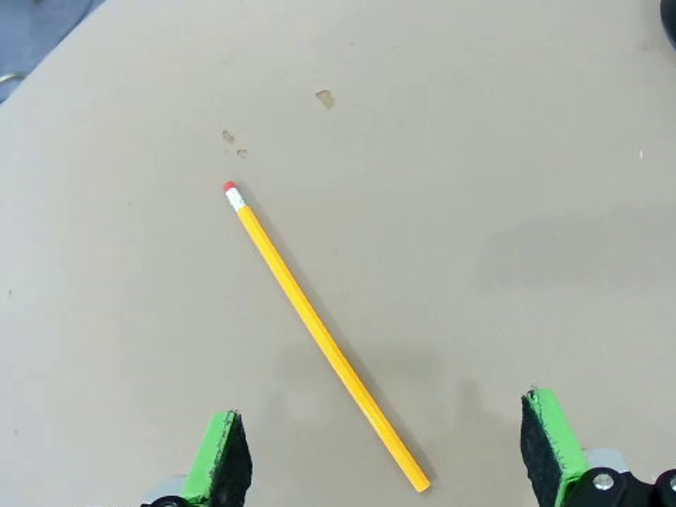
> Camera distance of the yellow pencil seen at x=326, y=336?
About 24.5 centimetres.
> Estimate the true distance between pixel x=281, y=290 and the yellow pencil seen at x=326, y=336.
About 3.4 centimetres.
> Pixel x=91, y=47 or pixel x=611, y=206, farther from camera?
Pixel x=91, y=47.
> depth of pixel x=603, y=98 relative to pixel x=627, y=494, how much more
About 15.0 centimetres.
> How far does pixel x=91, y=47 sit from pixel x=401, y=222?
About 25.0 centimetres.
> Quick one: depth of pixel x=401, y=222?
About 25.1 centimetres.
